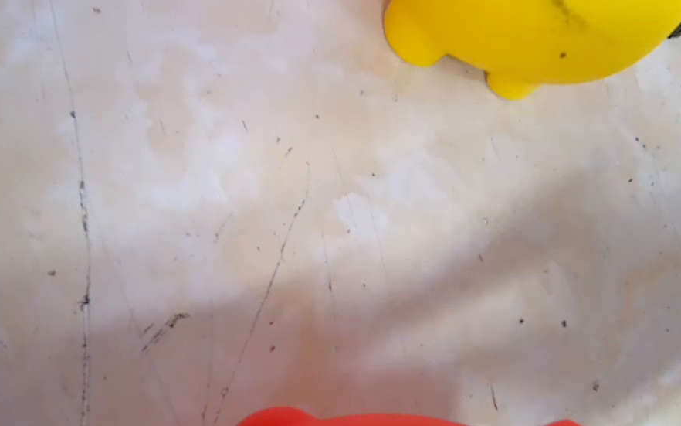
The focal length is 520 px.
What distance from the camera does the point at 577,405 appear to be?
0.202m

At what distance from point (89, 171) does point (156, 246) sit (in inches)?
1.12

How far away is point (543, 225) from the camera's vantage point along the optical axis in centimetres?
22.2

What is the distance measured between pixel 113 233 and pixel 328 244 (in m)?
0.068

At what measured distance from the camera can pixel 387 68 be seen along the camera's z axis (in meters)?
0.215

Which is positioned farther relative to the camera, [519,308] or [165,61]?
[519,308]

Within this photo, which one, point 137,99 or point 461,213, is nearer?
point 137,99

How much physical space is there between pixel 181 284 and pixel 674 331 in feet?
0.718

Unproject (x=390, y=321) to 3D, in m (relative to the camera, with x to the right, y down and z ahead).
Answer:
(0.018, 0.037, 0.184)

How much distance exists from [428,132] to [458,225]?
1.46 inches

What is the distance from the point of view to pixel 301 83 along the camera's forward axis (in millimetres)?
199

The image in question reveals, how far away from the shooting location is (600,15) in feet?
0.554

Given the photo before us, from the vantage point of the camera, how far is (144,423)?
0.487 ft

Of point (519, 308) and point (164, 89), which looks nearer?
point (164, 89)

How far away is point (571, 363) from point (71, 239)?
7.44 inches

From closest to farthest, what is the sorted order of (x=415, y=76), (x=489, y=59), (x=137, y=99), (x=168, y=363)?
(x=168, y=363) → (x=137, y=99) → (x=489, y=59) → (x=415, y=76)

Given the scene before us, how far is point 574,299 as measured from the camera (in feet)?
0.710

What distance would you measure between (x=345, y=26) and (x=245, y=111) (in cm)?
5.5

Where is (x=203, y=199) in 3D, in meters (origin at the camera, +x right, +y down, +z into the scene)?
(-0.044, -0.003, 0.174)

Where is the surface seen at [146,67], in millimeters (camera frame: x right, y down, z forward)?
(-63, -43, 181)

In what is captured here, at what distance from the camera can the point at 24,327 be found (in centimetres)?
14.6

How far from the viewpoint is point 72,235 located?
0.158 meters

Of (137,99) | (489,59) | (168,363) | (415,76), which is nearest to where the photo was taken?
(168,363)
